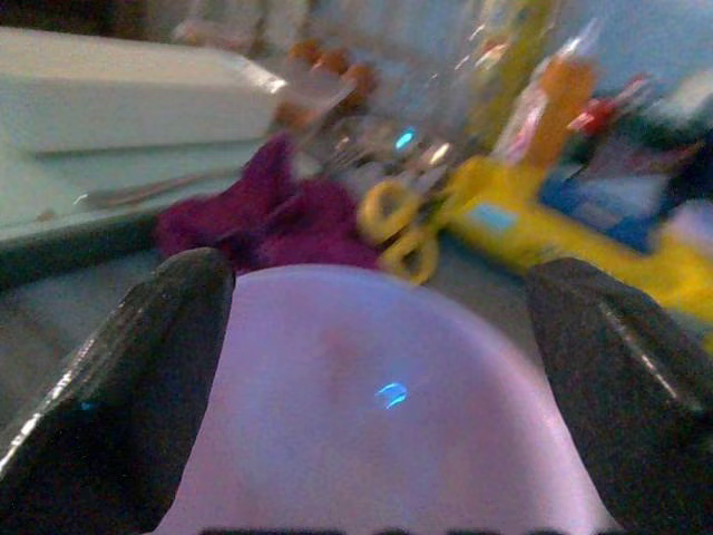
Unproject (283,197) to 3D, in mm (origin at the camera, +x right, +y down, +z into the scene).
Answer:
(-46, -40, 288)

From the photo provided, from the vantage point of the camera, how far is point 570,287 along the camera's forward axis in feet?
0.265

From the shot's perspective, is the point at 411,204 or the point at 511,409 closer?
the point at 511,409

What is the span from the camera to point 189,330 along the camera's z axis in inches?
2.88

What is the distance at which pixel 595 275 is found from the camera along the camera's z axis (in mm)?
85

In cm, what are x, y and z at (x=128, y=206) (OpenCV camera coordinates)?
(-13.6, -3.3, 26.9)

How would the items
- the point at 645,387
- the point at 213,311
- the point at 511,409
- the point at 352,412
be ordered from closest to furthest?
the point at 645,387, the point at 213,311, the point at 511,409, the point at 352,412

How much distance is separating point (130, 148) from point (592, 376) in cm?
30.7

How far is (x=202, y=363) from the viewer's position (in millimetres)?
80

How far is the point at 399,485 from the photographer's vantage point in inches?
7.19

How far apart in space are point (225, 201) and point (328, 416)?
0.479ft

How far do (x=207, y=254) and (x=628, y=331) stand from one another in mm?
76

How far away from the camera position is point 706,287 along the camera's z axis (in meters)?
0.287

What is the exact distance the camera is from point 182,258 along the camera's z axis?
0.293 feet

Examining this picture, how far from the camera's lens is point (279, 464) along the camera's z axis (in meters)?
0.179

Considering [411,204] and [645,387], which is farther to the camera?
[411,204]

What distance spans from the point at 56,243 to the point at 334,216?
0.149 metres

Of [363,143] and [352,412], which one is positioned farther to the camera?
[363,143]

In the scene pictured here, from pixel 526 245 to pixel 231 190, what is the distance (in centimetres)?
20.3

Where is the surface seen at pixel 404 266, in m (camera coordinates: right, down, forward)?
(0.030, 0.003, 0.276)

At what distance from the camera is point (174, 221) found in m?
0.250

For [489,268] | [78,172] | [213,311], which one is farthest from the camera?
[489,268]

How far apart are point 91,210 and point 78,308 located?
66 mm
